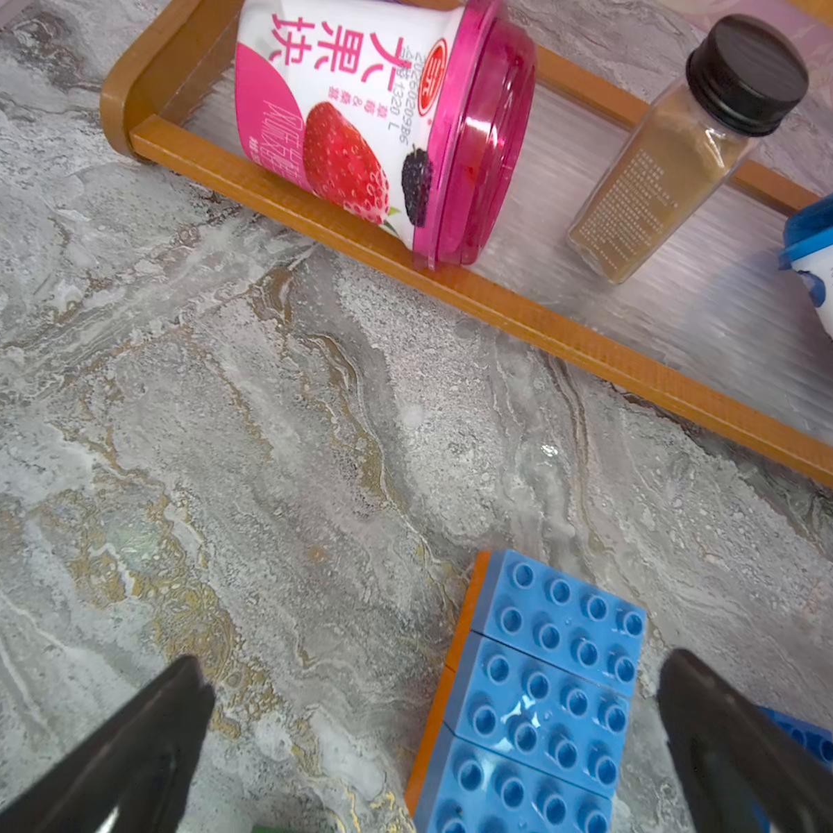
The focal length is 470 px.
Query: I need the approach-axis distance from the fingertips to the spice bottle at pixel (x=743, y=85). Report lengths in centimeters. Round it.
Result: 14 centimeters
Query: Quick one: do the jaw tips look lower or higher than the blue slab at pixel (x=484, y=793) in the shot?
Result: higher
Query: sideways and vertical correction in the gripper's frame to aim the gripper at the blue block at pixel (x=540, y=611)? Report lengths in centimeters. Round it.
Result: 4 centimeters to the right, 6 centimeters down
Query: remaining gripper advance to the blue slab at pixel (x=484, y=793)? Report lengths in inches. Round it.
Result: 1 inch
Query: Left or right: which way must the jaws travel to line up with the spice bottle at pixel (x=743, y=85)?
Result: right
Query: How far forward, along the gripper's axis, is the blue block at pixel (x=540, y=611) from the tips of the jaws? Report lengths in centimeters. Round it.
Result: 7 centimeters
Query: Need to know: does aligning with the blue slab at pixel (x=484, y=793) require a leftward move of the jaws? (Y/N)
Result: N
